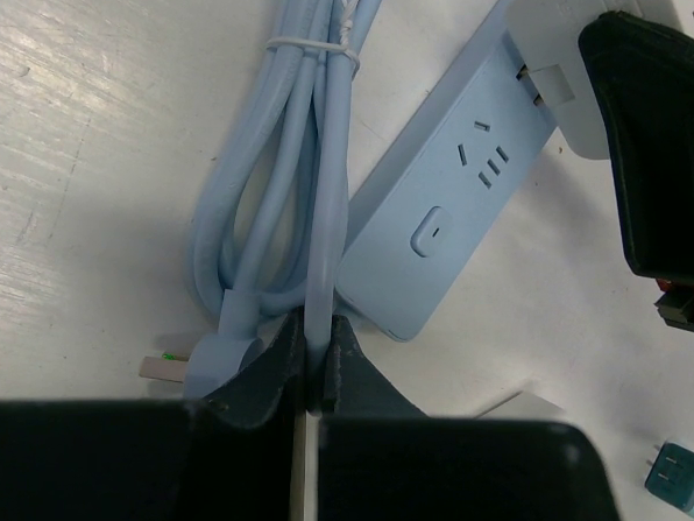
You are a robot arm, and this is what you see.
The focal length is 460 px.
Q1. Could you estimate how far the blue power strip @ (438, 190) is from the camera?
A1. 16.0 centimetres or so.

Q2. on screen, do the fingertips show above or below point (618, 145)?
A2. The fingertips appear below point (618, 145) in the image.

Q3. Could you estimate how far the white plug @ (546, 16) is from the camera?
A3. 13.6 centimetres or so.

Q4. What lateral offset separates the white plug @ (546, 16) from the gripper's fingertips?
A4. 6.7 centimetres to the right, roughly.

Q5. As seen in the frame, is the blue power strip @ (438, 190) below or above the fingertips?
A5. The blue power strip @ (438, 190) appears above the fingertips in the frame.

